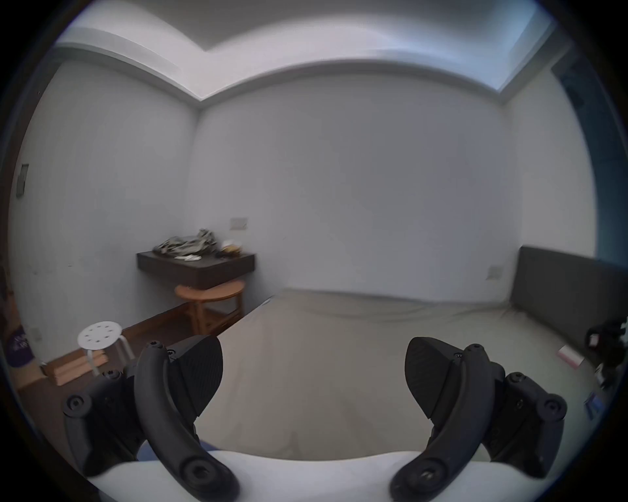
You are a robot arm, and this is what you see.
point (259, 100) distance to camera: 133 cm
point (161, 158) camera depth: 124 cm
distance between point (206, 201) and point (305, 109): 123 cm
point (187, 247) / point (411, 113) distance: 204 cm
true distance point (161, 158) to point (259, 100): 110 cm
